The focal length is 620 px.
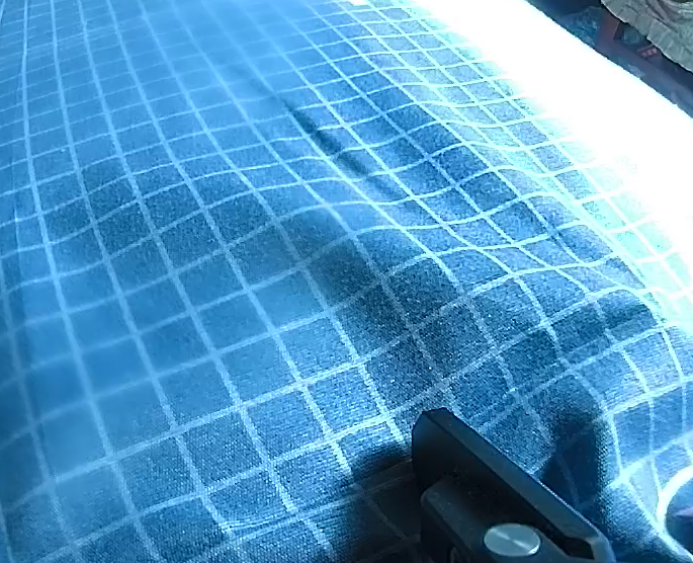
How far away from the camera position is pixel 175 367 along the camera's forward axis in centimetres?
14.3

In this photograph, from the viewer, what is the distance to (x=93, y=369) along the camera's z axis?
13.8cm

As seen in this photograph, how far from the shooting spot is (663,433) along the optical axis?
135 millimetres

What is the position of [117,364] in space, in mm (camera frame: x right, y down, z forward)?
(-54, 19, 141)

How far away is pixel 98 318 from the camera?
5.85 inches

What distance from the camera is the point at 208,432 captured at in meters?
0.131

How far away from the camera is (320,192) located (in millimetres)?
180

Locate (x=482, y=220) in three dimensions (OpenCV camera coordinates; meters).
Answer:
(0.040, -0.018, 0.180)

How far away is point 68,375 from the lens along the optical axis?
13.5 centimetres

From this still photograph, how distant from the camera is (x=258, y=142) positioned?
0.197m

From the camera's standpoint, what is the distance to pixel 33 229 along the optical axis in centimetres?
16.6
